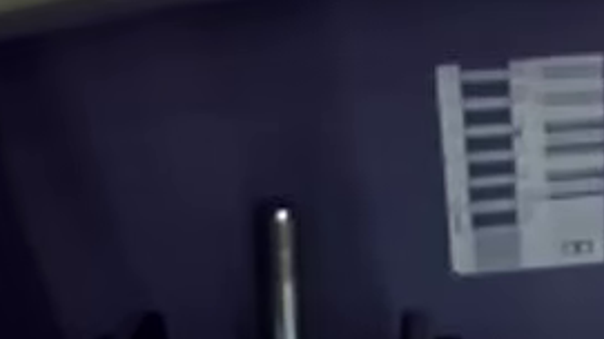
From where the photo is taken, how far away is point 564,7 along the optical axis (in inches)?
6.64

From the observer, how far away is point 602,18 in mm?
168

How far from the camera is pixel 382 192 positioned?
0.189 metres

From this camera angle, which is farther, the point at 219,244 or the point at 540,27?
the point at 219,244

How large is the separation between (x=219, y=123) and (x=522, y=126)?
66mm

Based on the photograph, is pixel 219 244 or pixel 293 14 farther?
pixel 219 244

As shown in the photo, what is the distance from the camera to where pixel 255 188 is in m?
0.193

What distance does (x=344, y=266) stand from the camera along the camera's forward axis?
0.647 feet

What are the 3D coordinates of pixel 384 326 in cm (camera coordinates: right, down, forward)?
(2.0, 3.8, 20.2)

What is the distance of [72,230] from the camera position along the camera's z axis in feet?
0.667

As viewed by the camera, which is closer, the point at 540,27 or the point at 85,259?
the point at 540,27

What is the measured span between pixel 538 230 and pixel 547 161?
0.017m

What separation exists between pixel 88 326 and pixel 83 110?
0.191 feet

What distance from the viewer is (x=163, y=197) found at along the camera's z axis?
197mm

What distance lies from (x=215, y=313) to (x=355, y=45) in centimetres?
7.5

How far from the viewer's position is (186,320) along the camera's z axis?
0.209 meters

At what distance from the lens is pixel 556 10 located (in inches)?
6.65

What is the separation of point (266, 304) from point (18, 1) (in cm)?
9.2

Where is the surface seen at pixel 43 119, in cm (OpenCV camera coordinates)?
(-6.0, -1.2, 19.3)

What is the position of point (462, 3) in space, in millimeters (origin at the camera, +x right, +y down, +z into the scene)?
(32, -34, 171)

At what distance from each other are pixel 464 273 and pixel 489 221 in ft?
0.046
